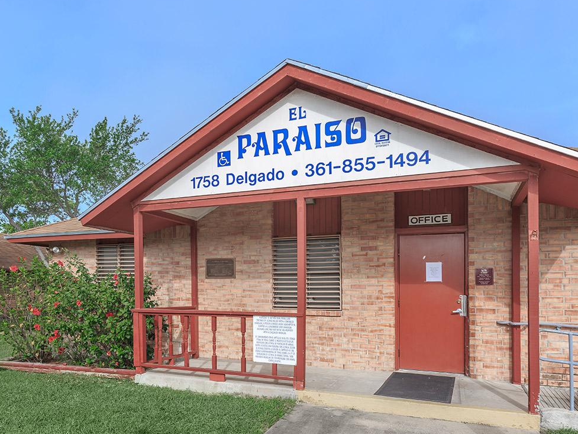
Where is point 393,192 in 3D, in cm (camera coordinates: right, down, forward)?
(174, -40, 731)

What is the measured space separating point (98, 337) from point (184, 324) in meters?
1.49

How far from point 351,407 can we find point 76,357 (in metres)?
5.32

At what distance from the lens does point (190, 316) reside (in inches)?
333

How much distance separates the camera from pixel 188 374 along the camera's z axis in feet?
22.8

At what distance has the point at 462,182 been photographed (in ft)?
17.4

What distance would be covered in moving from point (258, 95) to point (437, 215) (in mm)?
3383

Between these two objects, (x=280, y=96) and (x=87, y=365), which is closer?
(x=280, y=96)

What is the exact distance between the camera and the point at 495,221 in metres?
6.64

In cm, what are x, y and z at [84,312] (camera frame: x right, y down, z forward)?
(-356, 167, 760)

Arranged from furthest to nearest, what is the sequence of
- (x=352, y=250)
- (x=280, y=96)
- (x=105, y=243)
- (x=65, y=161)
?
(x=65, y=161)
(x=105, y=243)
(x=352, y=250)
(x=280, y=96)

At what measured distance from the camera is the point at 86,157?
95.6ft

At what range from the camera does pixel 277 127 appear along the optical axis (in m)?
6.24

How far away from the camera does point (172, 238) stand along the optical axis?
9.01 metres

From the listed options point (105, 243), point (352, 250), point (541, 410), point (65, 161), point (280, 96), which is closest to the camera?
point (541, 410)

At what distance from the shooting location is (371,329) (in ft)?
23.7

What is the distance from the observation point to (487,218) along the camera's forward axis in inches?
263

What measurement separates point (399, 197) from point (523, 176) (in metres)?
2.38

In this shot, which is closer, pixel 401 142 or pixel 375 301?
pixel 401 142

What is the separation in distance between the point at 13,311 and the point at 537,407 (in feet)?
28.4

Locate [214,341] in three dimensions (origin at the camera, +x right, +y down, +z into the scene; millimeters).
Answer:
(-1111, 1858, 6506)

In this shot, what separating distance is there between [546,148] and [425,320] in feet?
10.8

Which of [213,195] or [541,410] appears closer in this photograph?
[541,410]
